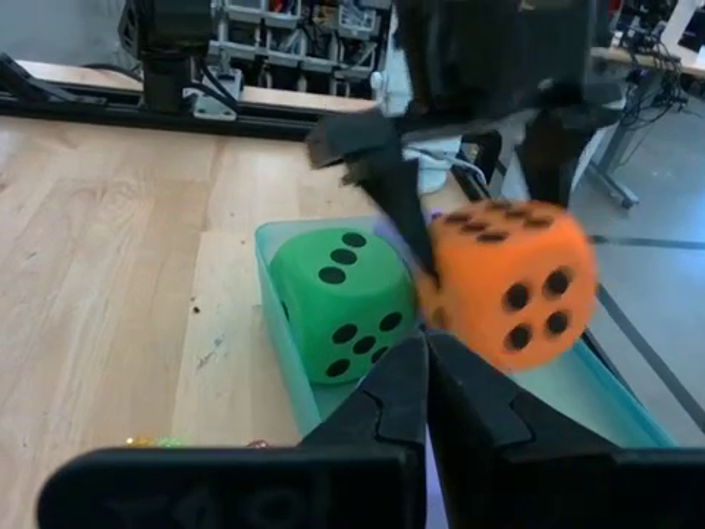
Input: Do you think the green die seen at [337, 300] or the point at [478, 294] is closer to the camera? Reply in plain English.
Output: Closer: the point at [478, 294]
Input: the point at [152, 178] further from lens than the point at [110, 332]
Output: yep
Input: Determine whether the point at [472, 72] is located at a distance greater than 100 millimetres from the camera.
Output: yep
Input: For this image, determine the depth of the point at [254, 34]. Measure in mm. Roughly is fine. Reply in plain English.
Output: It's 2180 millimetres away.
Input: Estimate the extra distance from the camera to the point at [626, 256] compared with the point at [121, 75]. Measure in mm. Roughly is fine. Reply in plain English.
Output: Just about 1456 millimetres.
